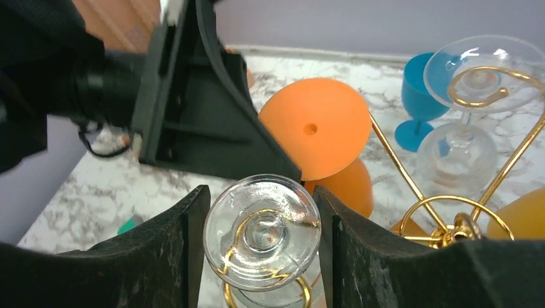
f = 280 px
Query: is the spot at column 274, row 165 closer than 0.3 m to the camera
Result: yes
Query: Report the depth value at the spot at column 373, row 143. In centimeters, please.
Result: 54.8 cm
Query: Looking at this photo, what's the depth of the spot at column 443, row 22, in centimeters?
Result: 55.7 cm
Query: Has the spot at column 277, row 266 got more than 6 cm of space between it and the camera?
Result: yes
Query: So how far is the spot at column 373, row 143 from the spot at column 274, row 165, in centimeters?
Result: 44.3 cm
